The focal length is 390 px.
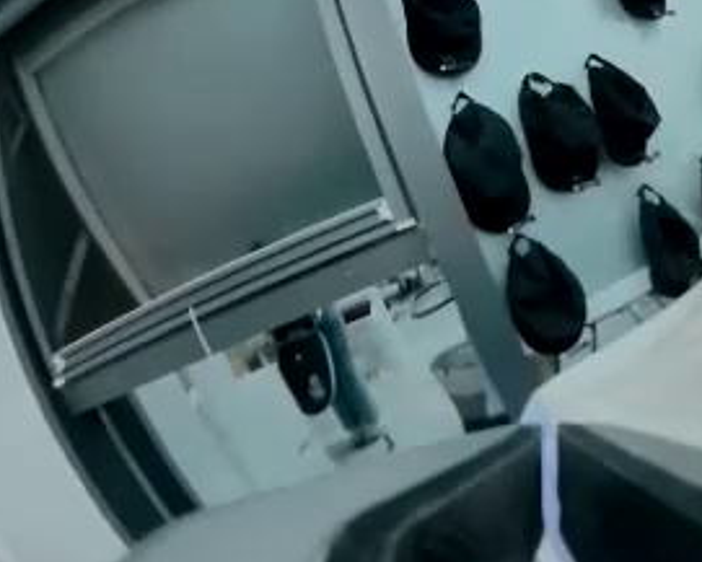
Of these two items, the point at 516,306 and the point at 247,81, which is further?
the point at 247,81

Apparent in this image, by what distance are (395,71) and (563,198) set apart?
406 mm

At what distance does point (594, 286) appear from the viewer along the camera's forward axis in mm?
697

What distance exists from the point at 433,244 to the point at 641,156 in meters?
0.463

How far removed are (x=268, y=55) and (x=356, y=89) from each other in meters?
0.324

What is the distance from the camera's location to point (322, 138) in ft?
2.834

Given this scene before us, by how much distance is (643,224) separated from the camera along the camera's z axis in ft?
2.056

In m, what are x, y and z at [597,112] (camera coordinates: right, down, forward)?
(0.443, -0.326, 0.598)

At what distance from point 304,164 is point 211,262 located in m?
0.361

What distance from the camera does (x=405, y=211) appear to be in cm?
65.2

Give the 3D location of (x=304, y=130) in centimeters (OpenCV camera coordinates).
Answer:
(-11.5, -31.9, 86.9)

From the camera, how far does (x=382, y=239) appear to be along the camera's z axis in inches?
26.75

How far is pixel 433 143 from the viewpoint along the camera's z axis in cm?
60.5

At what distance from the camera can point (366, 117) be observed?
2.105 ft

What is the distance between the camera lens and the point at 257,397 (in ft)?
3.587

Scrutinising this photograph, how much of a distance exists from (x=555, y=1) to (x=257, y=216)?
0.828 meters

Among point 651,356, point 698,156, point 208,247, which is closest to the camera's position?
point 651,356

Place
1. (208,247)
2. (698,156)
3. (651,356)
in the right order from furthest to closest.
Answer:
(208,247)
(698,156)
(651,356)

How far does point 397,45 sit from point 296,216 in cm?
46.4

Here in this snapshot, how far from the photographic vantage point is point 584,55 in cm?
63.1

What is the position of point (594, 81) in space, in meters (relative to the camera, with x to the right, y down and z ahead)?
(0.434, -0.388, 0.586)

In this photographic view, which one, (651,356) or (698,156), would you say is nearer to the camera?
(651,356)
